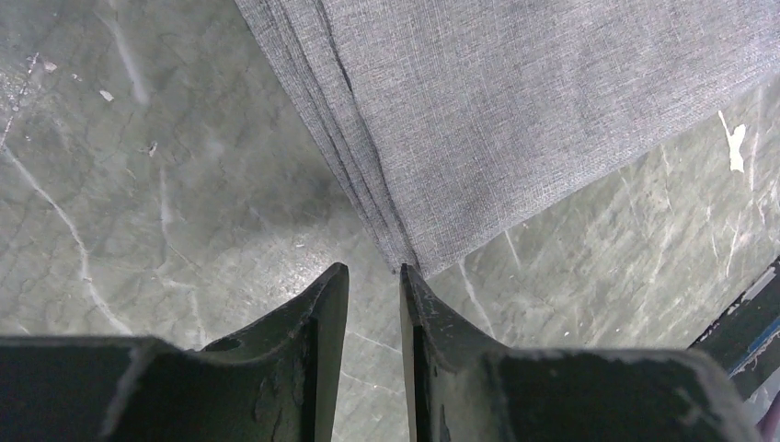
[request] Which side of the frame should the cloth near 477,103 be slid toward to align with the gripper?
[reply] Left
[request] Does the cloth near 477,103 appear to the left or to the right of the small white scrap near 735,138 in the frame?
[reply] Left
